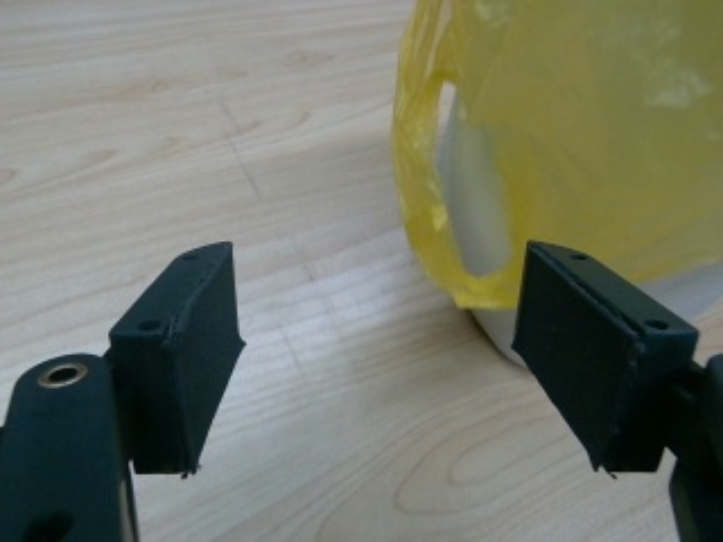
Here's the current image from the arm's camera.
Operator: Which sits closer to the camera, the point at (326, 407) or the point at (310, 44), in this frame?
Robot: the point at (326, 407)
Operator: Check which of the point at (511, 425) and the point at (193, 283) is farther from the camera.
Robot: the point at (511, 425)
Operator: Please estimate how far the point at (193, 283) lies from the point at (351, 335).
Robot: 12.8 cm
